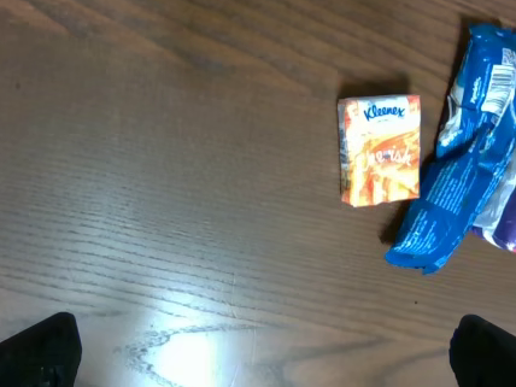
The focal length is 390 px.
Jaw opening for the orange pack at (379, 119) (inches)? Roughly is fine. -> 2
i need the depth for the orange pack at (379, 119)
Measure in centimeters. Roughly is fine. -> 26
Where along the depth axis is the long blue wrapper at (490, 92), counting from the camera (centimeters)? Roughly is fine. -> 27
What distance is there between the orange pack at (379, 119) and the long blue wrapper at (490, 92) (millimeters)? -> 83
